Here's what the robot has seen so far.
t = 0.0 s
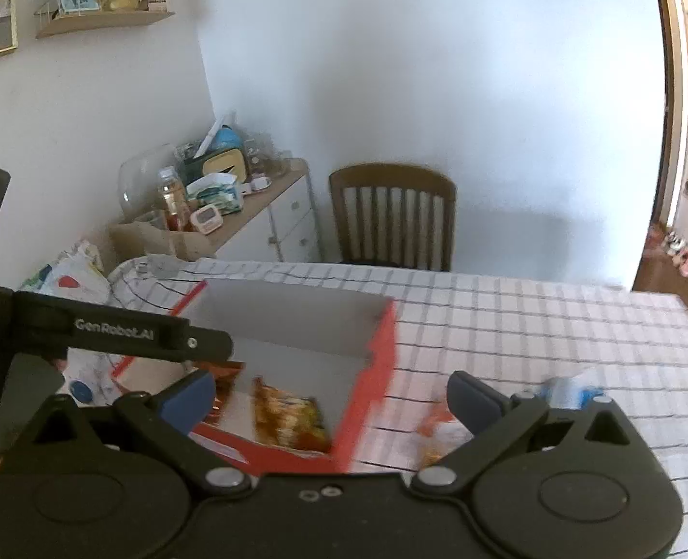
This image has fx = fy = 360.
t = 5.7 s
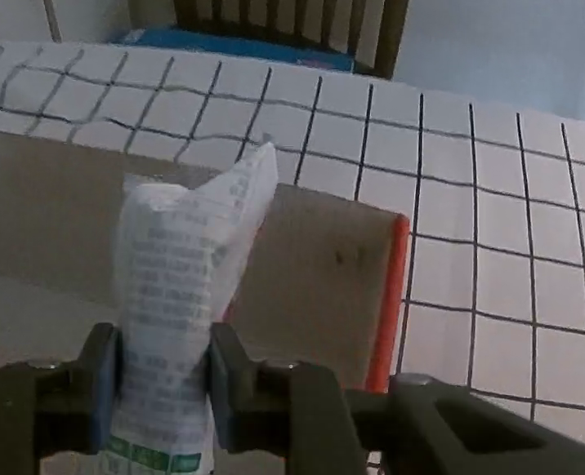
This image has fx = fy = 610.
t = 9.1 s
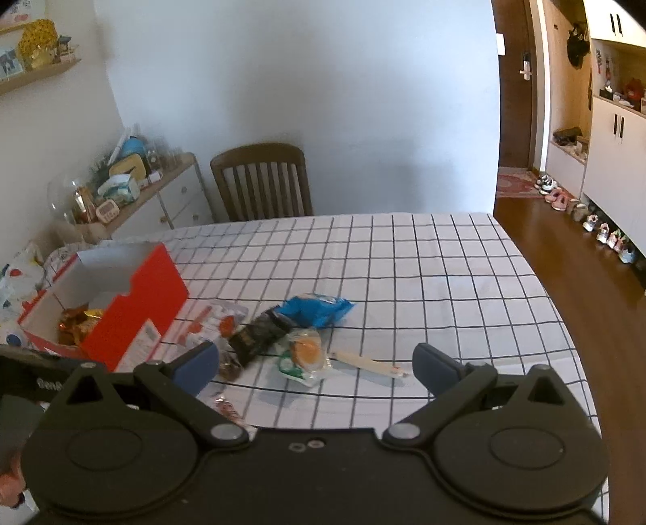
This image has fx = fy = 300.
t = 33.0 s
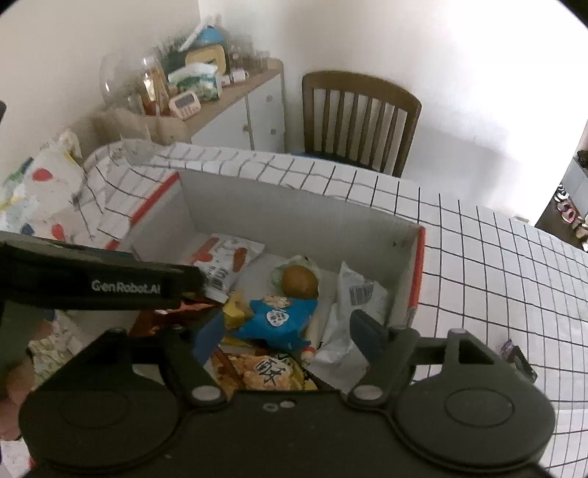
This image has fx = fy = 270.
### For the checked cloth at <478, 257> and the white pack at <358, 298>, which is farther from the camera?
checked cloth

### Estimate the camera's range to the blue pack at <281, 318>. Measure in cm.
21.7

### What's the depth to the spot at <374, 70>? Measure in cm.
78.0

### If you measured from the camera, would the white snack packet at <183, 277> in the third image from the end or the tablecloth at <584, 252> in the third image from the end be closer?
white snack packet

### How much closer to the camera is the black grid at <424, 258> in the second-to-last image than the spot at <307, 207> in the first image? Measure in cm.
81.0

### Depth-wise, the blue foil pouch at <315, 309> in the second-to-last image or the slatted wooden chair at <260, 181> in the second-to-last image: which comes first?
blue foil pouch

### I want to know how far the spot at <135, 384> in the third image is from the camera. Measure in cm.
7.4

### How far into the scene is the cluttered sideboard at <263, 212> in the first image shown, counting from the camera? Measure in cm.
96.6

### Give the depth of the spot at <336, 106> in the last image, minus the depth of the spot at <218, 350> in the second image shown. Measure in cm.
80.2

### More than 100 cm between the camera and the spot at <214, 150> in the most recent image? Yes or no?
no

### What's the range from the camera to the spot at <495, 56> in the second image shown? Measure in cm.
106.9

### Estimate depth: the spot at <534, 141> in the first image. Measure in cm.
95.6

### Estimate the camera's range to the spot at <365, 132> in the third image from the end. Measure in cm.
40.3

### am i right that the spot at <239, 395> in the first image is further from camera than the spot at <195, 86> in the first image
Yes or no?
no

